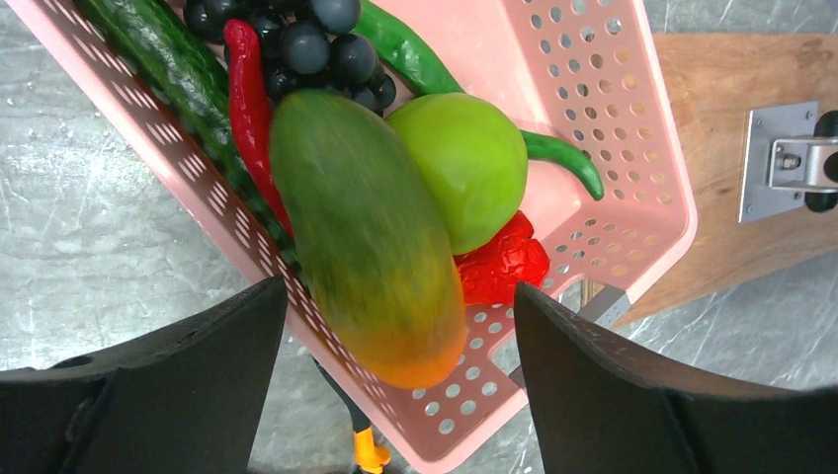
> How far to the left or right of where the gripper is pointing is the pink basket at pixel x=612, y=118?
right by 4.6 in
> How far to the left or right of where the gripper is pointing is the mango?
left by 0.4 in
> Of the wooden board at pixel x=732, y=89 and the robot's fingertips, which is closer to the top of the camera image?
the wooden board at pixel x=732, y=89
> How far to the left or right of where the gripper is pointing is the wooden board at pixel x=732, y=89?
right by 10.2 in
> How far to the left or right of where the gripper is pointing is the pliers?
left by 1.0 in
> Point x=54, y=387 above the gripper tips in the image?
no
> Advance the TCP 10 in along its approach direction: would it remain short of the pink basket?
no
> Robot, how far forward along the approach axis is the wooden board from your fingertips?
9.2 in
